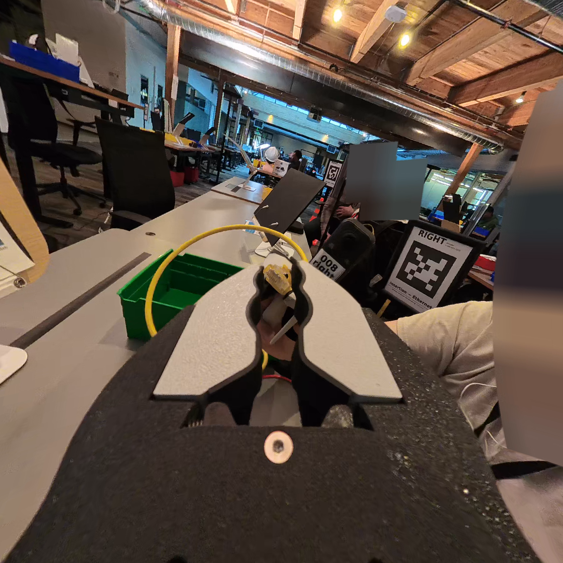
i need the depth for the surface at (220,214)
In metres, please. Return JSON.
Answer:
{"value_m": 1.401}
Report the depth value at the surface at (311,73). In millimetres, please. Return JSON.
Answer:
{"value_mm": 4810}
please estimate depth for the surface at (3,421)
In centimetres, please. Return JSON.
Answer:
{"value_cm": 27.8}
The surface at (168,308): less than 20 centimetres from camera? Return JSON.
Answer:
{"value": false}
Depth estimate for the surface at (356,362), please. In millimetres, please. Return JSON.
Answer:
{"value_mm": 72}
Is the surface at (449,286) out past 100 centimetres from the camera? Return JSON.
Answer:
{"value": false}
